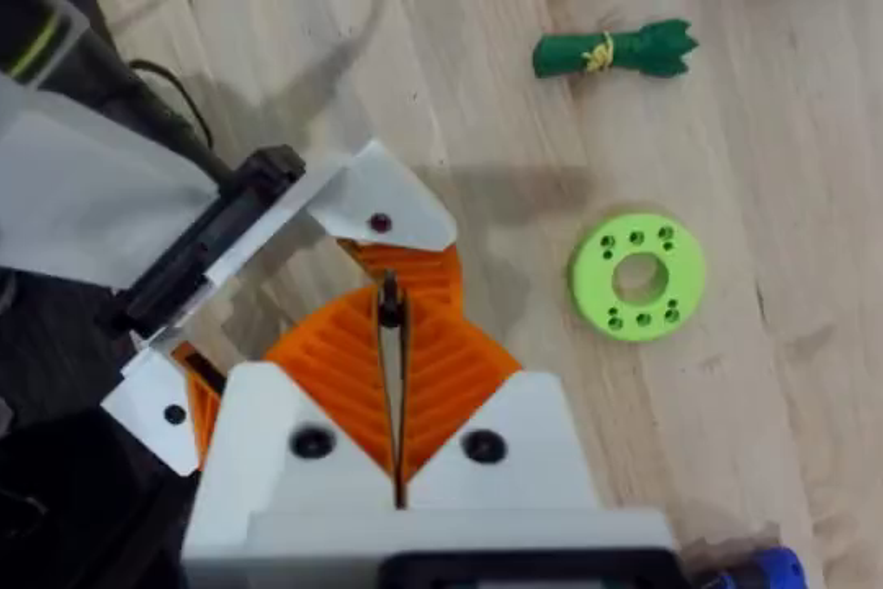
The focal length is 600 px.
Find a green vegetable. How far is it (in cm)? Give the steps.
Pixel: (615, 48)
Edge pixels: (534, 65), (698, 44)
Size in pixels = sqrt((698 - 534)^2 + (65 - 44)^2) = 165 px
Real size ≈ 10.0 cm
Depth = focal length * real size / size in pixels = 600 * 10.0 / 165 = 36.4 cm
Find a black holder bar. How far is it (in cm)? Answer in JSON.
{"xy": [208, 246], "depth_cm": 23.8}
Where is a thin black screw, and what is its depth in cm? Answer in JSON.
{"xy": [389, 295], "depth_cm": 18.4}
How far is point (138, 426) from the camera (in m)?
0.277
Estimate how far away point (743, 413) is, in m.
0.447
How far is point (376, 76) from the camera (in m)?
0.412
